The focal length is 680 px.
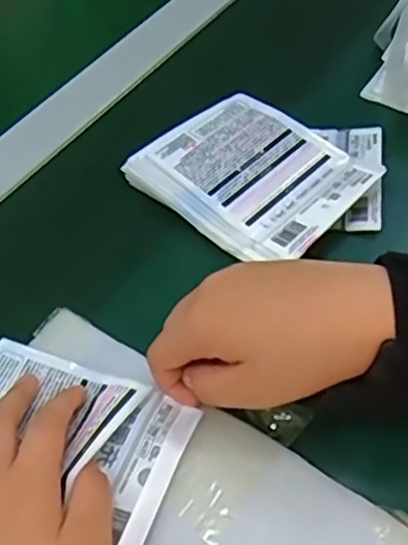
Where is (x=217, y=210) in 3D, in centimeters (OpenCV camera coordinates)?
(1.0, -4.2, 45.9)

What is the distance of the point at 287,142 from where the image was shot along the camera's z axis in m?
0.487

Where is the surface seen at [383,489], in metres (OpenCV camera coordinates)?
(0.097, 0.116, 0.386)

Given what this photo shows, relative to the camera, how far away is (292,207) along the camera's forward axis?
45.9cm

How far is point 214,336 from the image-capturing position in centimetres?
34.8

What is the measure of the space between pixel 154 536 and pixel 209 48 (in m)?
0.553

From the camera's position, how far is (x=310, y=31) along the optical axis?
25.60 inches

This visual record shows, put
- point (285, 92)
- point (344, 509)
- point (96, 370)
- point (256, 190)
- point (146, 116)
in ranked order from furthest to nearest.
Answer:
point (146, 116) > point (285, 92) > point (256, 190) > point (96, 370) > point (344, 509)

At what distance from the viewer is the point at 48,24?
1.993 meters

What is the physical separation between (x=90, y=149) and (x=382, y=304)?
0.643m

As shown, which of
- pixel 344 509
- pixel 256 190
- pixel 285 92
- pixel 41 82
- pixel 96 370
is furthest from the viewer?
pixel 41 82

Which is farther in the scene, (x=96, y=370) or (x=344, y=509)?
(x=96, y=370)

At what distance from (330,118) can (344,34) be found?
0.108m

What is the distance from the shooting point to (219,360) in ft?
1.162

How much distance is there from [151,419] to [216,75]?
0.493m

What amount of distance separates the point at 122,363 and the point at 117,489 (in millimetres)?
77

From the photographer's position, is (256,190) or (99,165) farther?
(99,165)

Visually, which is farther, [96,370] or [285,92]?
[285,92]

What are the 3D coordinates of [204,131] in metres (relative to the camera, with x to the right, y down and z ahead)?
(0.000, -0.106, 0.500)

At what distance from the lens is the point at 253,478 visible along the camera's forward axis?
36.0cm

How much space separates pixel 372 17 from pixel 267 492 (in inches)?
16.73

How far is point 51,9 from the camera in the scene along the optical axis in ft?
6.396

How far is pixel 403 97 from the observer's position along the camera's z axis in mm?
512
